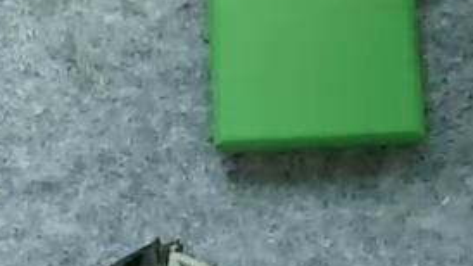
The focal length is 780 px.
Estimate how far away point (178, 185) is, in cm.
14.1
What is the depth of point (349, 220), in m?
0.14
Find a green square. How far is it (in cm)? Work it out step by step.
Location: (315, 31)
Endpoints: (212, 49), (419, 39)
Apparent span = sqrt((419 - 212)^2 + (49 - 39)^2) = 207 px
Physical span: about 3.4 cm
Distance from the camera = focal length * physical span / apparent span = 780 * 3.4 / 207 = 12.8 cm
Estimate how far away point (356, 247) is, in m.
0.14
